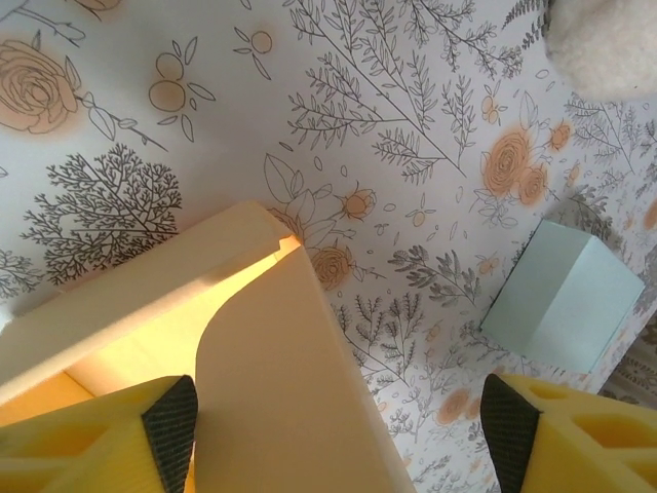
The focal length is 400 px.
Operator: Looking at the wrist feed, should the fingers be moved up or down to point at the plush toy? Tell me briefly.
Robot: Up in the wrist-cam view.
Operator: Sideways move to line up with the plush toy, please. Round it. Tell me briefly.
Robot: From here, 13 cm to the right.
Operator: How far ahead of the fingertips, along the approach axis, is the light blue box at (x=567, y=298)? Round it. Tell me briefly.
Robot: 18 cm or so.
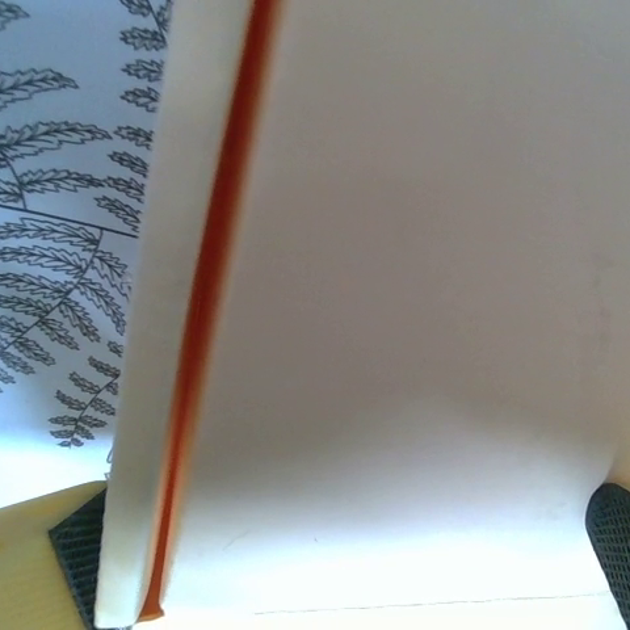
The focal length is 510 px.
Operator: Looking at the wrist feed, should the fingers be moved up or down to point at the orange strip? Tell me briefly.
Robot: Up in the wrist-cam view.
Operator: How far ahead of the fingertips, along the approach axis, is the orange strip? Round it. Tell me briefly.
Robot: 1 cm or so.
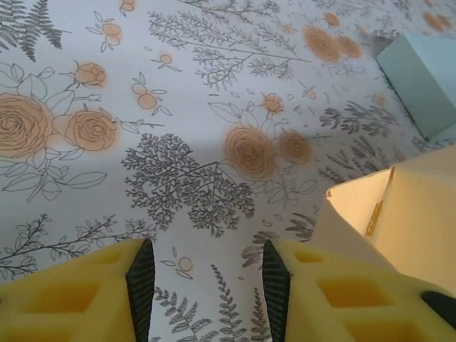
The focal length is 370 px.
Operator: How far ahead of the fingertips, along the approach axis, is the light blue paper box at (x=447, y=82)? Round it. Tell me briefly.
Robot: 26 cm or so.
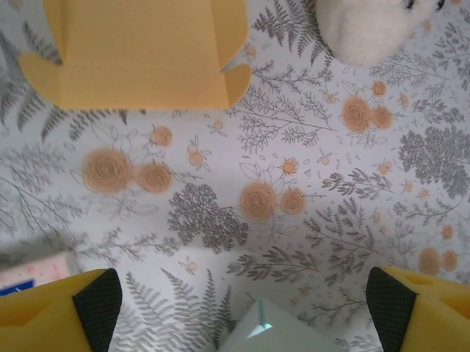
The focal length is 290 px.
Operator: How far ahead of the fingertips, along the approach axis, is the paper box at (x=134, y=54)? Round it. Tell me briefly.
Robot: 21 cm or so.
